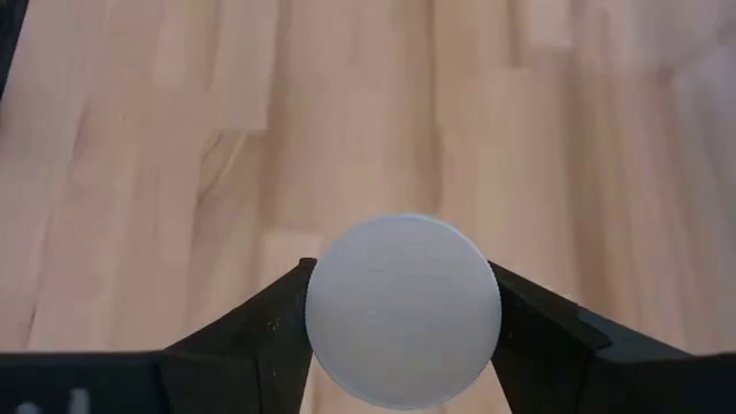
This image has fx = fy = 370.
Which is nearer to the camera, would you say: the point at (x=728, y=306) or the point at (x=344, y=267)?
The point at (x=344, y=267).
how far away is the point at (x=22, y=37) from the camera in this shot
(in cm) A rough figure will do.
29 centimetres.
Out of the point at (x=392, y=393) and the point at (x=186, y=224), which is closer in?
The point at (x=392, y=393).
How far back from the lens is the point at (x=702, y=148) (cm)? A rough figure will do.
34 centimetres.
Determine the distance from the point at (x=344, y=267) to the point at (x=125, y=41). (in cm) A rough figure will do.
32 centimetres.
